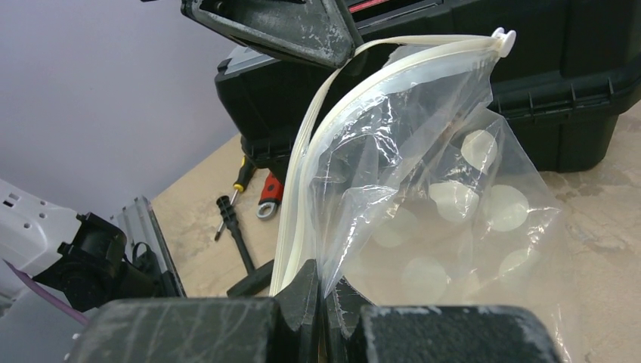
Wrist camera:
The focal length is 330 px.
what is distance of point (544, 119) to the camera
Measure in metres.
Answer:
Close to 0.285 m.
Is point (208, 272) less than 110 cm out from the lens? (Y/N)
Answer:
Y
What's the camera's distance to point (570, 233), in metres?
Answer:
About 0.309 m from the camera.
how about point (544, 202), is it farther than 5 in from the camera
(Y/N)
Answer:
Y
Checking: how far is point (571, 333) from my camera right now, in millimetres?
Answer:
Close to 258 mm.
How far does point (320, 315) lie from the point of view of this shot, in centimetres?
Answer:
Roughly 8.8 cm.
